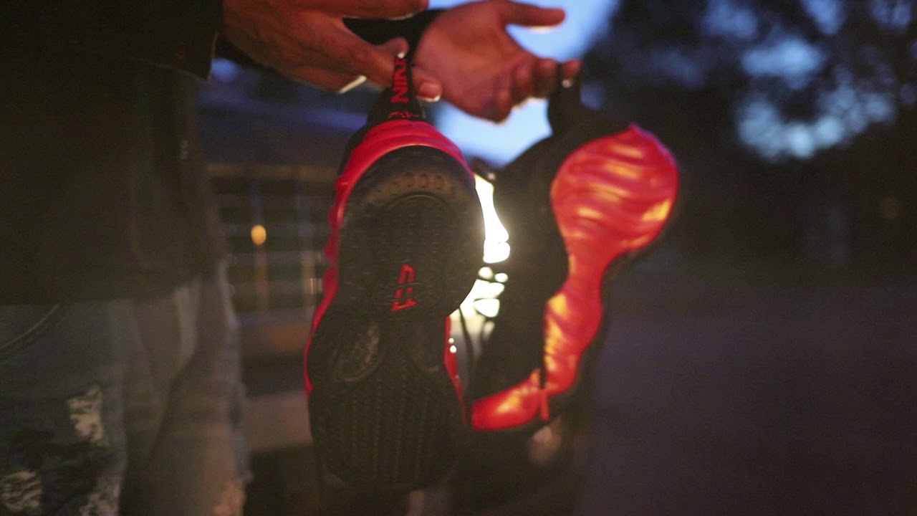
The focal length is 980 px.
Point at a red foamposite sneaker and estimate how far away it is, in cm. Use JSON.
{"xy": [392, 302], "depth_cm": 62.4}
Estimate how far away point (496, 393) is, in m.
0.763
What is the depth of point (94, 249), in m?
0.676
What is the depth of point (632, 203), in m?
0.827
